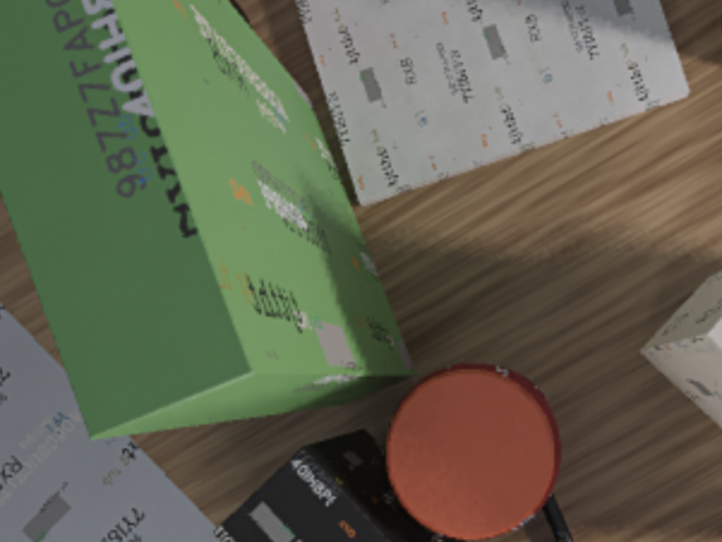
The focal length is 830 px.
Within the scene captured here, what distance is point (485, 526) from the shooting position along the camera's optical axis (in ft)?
1.262

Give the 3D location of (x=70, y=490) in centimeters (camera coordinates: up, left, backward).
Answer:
(-15.0, 19.4, -58.5)

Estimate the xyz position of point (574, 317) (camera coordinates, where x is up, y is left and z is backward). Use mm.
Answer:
(-30, -139, -528)

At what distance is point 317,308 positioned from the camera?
35.1 centimetres

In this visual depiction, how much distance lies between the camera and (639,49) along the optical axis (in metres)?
0.529

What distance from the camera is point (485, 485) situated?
15.24 inches

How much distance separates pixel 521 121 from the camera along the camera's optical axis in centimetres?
53.9

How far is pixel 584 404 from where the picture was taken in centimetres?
52.0

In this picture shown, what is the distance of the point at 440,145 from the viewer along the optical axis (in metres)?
0.548

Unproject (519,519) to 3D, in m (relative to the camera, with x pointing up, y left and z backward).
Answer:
(-0.118, -0.075, -0.382)

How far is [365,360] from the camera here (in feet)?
1.317

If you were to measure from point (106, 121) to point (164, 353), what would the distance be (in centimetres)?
7.0

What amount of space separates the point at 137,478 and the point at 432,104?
31.7 cm

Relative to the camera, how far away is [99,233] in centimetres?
25.7
